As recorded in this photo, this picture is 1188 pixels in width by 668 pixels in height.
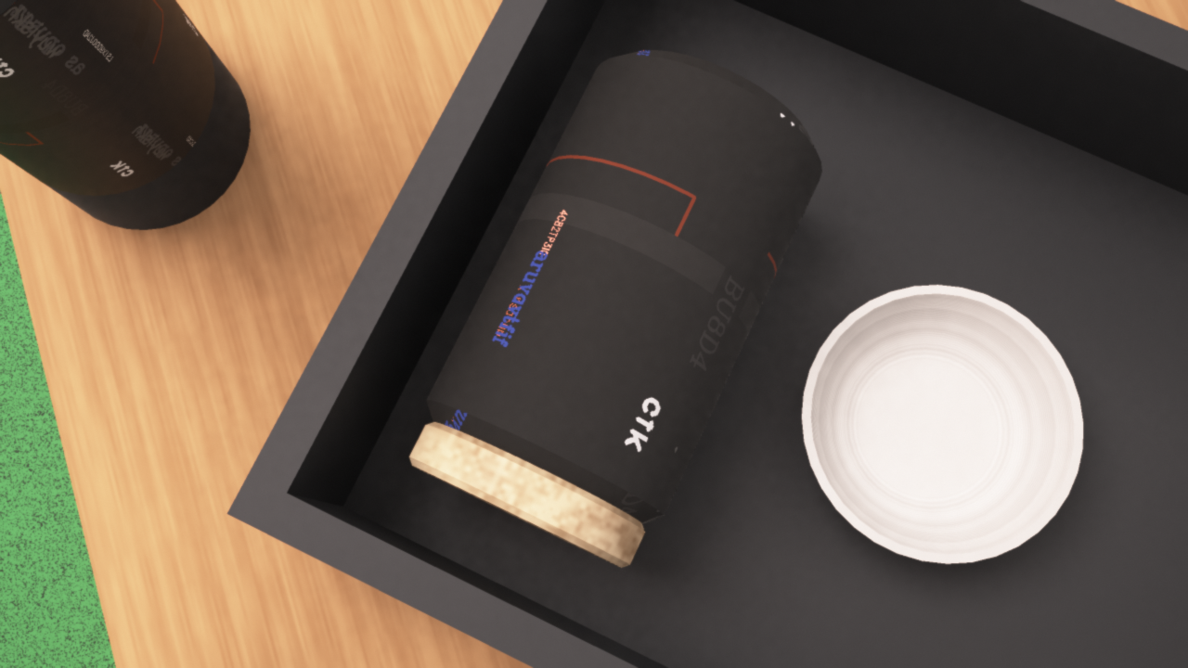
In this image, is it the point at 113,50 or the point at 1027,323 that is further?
the point at 1027,323

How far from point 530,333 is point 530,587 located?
108mm

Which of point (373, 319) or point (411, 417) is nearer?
point (373, 319)

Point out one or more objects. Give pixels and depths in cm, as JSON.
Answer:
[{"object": "jar", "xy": [621, 301], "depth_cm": 32.7}]

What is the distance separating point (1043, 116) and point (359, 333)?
0.844 feet

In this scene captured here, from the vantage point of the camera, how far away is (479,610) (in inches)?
12.63

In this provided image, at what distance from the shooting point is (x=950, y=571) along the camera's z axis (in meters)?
0.392

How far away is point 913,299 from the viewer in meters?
0.391

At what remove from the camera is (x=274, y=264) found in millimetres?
420

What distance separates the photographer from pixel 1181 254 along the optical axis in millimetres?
414

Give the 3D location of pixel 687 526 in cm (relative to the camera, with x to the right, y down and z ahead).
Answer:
(3.2, 6.7, 39.6)

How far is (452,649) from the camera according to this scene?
1.284ft

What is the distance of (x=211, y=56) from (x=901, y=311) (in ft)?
0.838

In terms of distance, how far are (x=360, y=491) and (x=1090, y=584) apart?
0.835 ft

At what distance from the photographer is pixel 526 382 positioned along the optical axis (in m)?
0.324

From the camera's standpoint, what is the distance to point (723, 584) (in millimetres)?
392

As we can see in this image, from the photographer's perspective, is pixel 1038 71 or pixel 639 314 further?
pixel 1038 71

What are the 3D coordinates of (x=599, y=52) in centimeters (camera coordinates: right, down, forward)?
(0.2, -10.7, 43.2)
